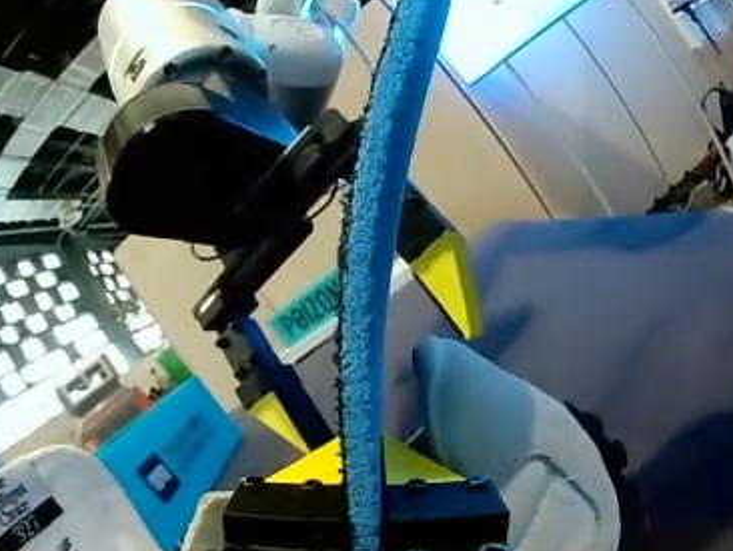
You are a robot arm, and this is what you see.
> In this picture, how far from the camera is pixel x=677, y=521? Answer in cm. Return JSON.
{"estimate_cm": 11}
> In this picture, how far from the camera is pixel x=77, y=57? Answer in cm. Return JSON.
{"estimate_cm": 408}
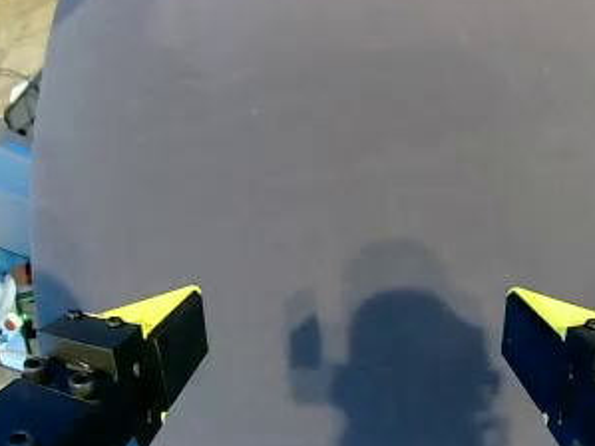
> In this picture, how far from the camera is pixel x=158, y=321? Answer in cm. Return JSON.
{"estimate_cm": 10}
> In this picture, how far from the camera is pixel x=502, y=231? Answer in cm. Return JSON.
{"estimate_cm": 26}
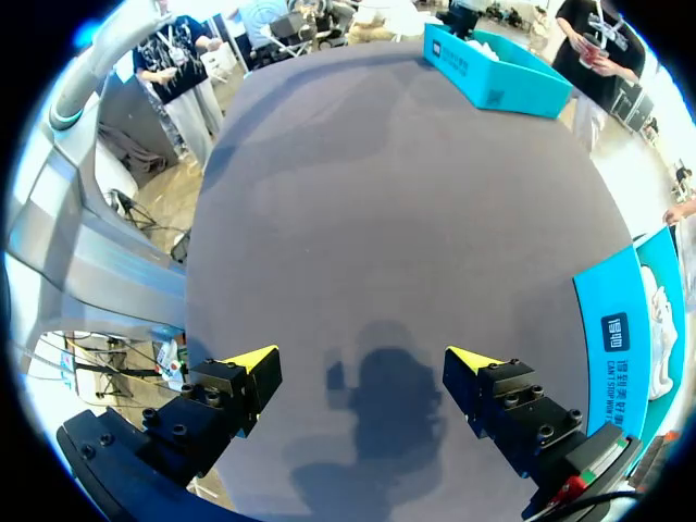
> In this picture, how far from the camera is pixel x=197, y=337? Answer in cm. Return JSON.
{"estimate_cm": 29}
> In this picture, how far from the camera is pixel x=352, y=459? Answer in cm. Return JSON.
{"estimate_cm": 22}
